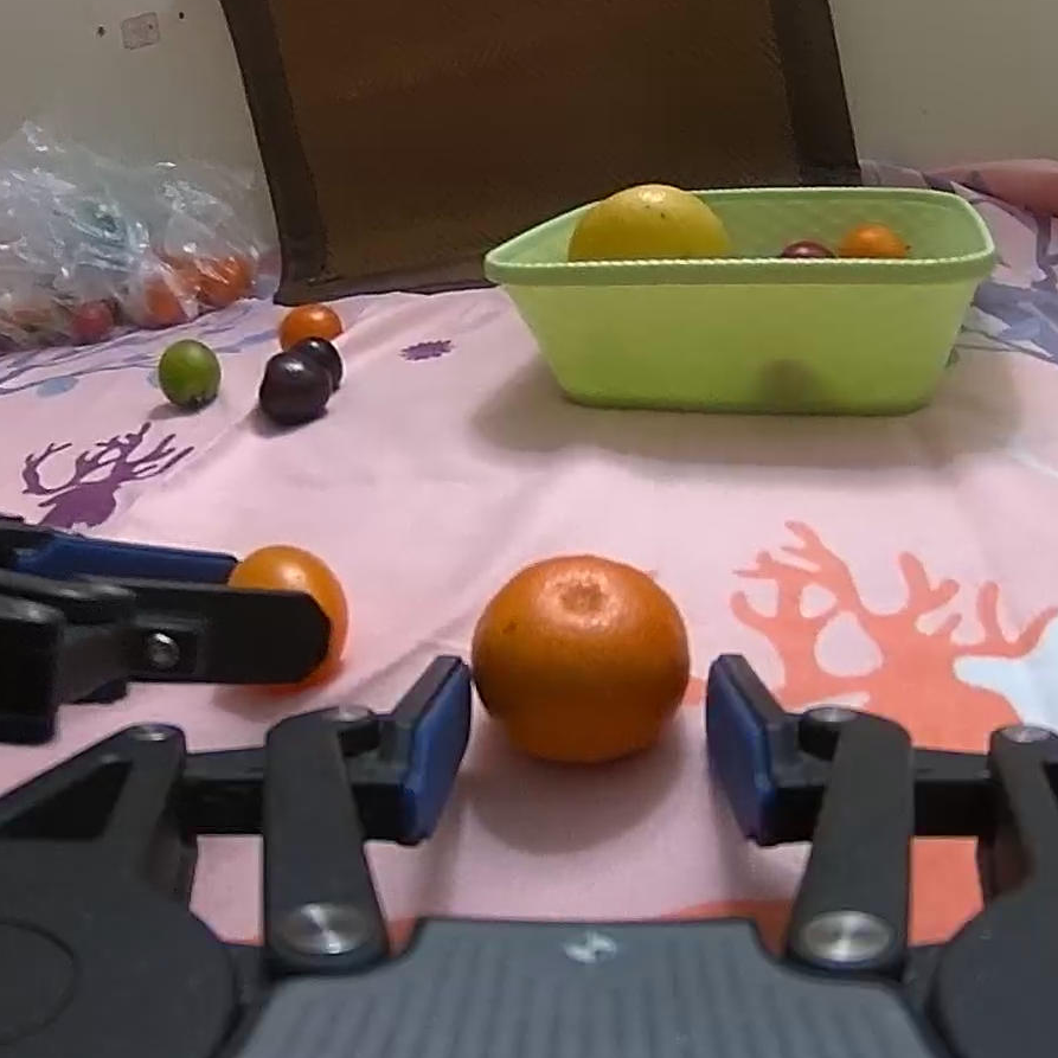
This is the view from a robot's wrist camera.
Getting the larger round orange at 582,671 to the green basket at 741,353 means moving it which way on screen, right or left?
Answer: right
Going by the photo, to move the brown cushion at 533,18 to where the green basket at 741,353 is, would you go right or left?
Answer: right
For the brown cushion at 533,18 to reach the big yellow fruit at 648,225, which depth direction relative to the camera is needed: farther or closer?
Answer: closer
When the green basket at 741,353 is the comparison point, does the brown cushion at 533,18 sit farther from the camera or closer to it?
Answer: farther
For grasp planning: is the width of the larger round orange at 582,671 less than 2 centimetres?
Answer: no
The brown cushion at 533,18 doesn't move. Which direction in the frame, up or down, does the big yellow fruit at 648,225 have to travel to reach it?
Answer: up
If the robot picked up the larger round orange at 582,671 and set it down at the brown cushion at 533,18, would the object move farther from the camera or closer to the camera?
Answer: farther
